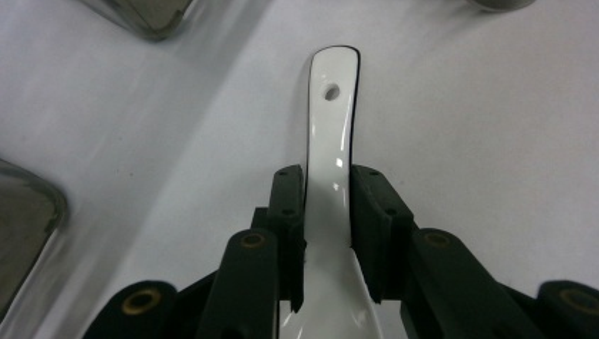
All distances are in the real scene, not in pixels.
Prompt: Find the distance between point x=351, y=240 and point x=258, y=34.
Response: Point x=351, y=240 and point x=258, y=34 are 8 cm apart.

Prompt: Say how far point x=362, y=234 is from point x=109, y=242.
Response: Point x=362, y=234 and point x=109, y=242 are 9 cm apart.

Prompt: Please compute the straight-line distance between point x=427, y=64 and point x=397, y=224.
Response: From point x=427, y=64 to point x=397, y=224 it is 8 cm.

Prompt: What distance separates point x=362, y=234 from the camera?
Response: Point x=362, y=234 sits 8 cm from the camera.

